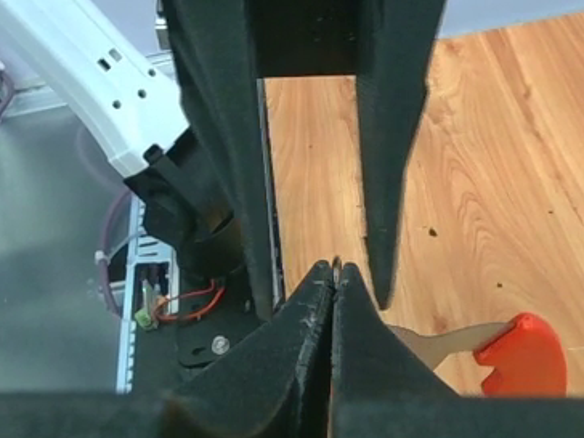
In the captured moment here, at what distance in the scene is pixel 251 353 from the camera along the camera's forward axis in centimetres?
9.6

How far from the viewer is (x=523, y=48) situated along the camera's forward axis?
0.700m

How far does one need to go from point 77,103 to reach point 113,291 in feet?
0.638

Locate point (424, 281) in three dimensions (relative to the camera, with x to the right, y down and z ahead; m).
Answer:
(0.107, 0.050, 0.548)

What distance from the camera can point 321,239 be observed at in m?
0.596

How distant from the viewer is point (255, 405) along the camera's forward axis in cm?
7.6

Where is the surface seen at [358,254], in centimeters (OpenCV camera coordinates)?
(5.7, 2.9, 57.8)

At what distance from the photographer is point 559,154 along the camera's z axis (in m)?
0.601

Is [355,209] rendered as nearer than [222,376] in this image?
No

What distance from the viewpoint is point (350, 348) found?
0.313 ft

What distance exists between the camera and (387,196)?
16.2 centimetres

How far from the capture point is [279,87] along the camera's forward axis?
73.5 cm

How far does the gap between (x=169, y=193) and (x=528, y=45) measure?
43.3 centimetres

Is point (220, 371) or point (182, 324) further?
point (182, 324)

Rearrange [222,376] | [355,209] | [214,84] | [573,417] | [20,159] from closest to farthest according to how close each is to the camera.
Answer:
[573,417] → [222,376] → [214,84] → [355,209] → [20,159]

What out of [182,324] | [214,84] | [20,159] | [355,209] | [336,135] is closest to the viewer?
[214,84]

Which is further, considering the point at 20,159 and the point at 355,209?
the point at 20,159

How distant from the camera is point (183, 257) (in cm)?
54.4

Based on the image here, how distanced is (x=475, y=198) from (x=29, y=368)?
1.278 ft

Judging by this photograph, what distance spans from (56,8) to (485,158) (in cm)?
37.5

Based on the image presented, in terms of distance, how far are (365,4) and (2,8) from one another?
1.100 feet

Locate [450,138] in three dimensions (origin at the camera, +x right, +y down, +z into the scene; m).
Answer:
(0.151, -0.076, 0.641)

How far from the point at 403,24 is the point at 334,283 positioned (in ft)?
0.203
